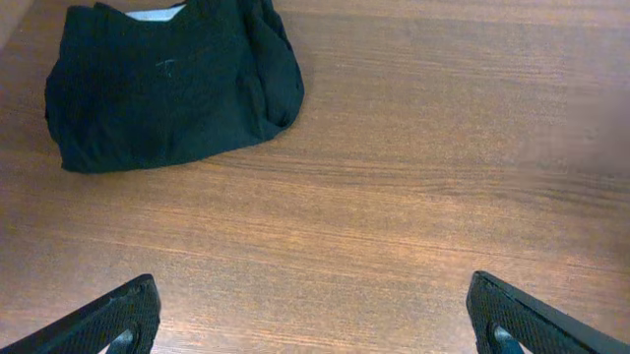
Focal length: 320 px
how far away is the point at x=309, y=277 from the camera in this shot approximately 33.4 centimeters
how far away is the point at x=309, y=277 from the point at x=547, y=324 approximately 28.5 centimeters
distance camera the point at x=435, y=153 approximately 38.3 centimeters
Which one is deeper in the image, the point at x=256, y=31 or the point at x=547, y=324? the point at x=256, y=31
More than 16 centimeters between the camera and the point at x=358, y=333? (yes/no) yes
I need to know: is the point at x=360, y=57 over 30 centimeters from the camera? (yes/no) yes
